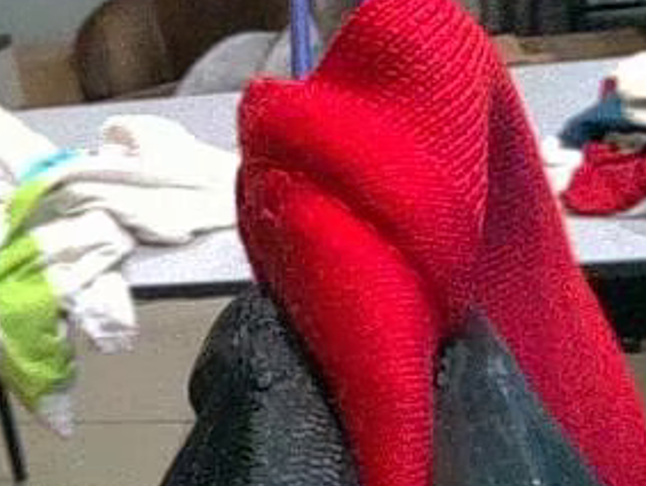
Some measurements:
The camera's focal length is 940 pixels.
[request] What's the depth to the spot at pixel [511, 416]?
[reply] Approx. 2.6 inches.
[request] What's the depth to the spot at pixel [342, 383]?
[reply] Approx. 2.7 inches.
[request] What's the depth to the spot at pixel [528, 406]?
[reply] Approx. 2.7 inches.
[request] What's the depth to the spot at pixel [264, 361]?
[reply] Approx. 2.8 inches.
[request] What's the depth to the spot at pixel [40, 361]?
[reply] Approx. 32.3 inches.
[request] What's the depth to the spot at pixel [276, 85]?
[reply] Approx. 3.0 inches.
